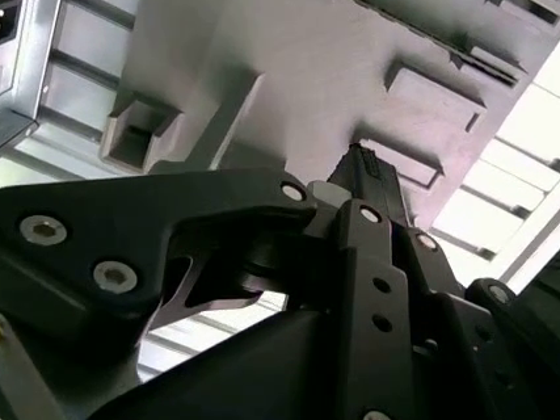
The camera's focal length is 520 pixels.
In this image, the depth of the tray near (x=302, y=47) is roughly 11.5 in.
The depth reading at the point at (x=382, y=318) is 3.3 in.
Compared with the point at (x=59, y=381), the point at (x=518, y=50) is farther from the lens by 8.1 in.
